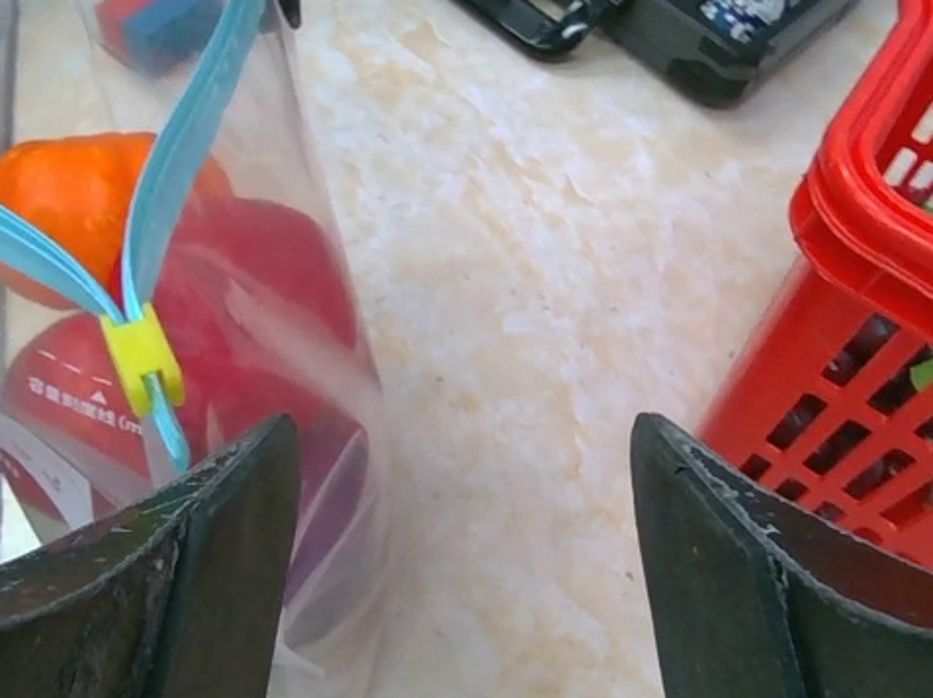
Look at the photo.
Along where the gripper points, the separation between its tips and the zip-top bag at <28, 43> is 15.2cm.
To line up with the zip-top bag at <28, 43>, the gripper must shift left.
